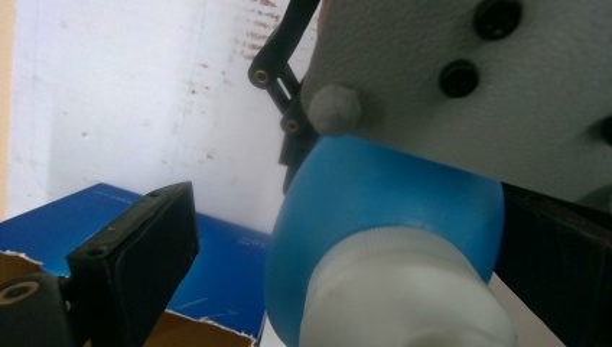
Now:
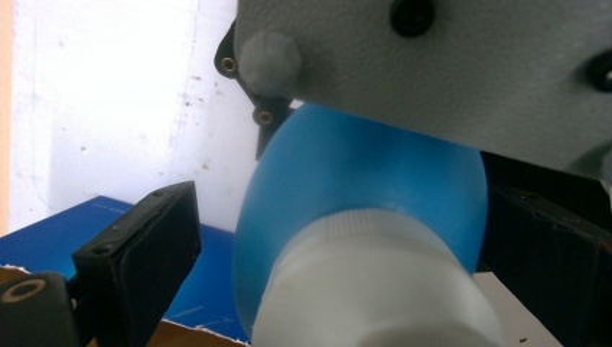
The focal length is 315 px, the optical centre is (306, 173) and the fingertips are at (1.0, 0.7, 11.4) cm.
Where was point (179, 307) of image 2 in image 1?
[183, 298]
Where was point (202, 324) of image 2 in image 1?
[207, 316]
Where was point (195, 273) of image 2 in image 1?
[194, 270]
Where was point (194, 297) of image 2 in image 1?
[197, 288]
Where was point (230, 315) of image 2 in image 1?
[235, 308]
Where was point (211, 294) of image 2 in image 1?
[215, 285]
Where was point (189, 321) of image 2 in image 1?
[194, 313]
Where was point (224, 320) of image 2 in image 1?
[229, 312]
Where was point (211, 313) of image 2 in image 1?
[215, 304]
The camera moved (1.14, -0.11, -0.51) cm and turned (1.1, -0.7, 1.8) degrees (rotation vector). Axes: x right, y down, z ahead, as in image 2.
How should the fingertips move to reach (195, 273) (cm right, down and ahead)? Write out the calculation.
Match in image 1: (194, 270)
Lens distortion: small
With the camera's turn undone = (194, 270) rotated by (-1.1, 0.7, -1.8) degrees = (201, 280)
Disparity in y = 280 − 273 = 7 px, too small to triangulate
Estimated depth ≈ 30.7 cm
Right of the camera = (x − centre x) × depth / focal length = (195 − 306) × 30.7 / 315 = -10.8 cm
Down from the camera = (y − centre y) × depth / focal length = (273 − 173) × 30.7 / 315 = 9.7 cm
Offset = (right, down, depth) − fingertips = (-10.8, 9.7, 30.7) − (1.0, 0.7, 11.4) = (-11.8, 9.0, 19.3) cm
Between the fingers? no
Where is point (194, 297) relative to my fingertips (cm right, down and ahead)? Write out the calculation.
Match in image 1: (197, 288)
Lens distortion: small, but the shift is too small to rely on once the turn is undone
Estimated depth ≈ 27.8 cm
Right of the camera = (x − centre x) × depth / focal length = (194 − 306) × 27.8 / 315 = -9.9 cm
Down from the camera = (y − centre y) × depth / focal length = (297 − 173) × 27.8 / 315 = 10.9 cm
Offset = (right, down, depth) − fingertips = (-9.9, 10.9, 27.8) − (1.0, 0.7, 11.4) = (-10.9, 10.2, 16.4) cm
Between the fingers? no
